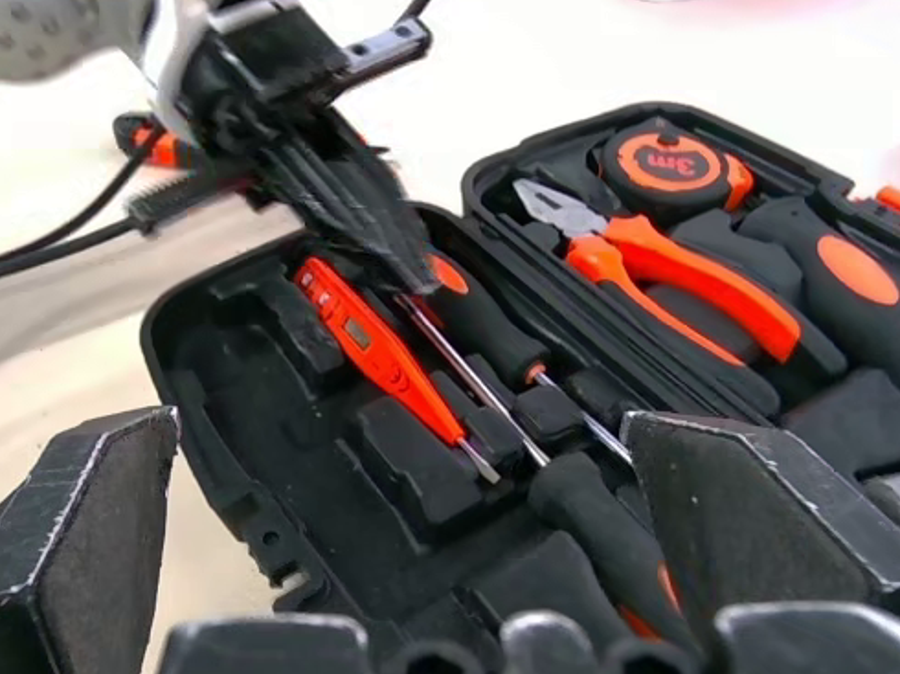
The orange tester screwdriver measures 1.6 cm across.
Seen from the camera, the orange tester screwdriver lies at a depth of 26.7 cm.
